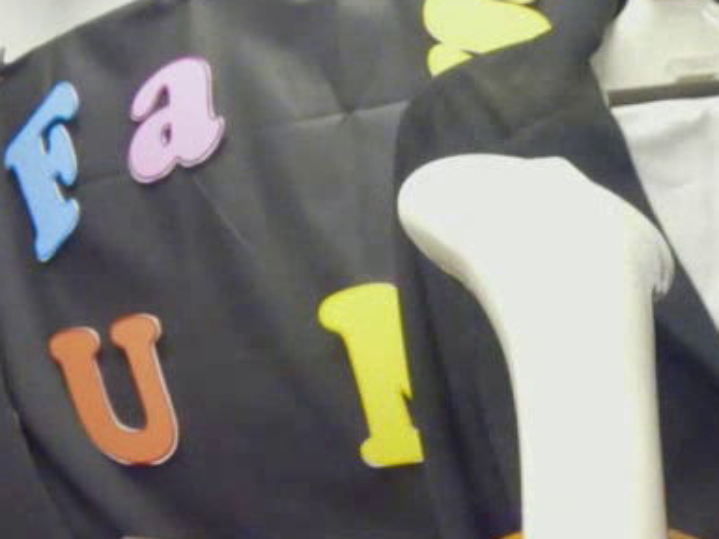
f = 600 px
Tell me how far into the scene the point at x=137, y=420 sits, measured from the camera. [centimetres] 100.5 cm
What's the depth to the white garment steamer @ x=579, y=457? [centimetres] 11.0 cm
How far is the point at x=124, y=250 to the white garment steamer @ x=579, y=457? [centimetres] 101.3 cm
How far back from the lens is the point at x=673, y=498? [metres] 0.301 m
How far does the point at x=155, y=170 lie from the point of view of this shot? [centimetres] 97.1 cm
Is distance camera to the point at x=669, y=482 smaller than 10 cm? no
